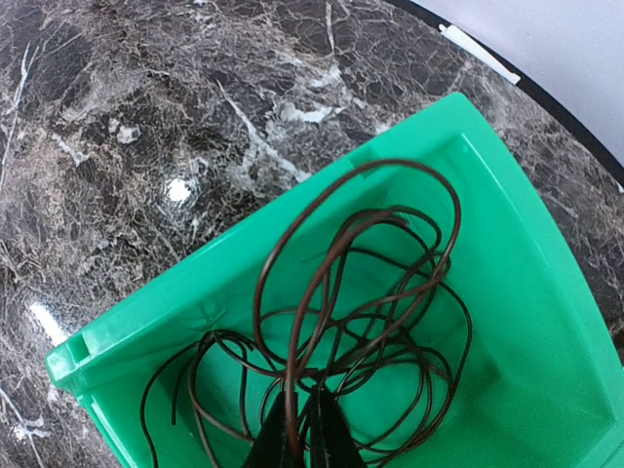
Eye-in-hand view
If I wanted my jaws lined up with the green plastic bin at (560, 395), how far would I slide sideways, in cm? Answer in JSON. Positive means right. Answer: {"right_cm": 9}
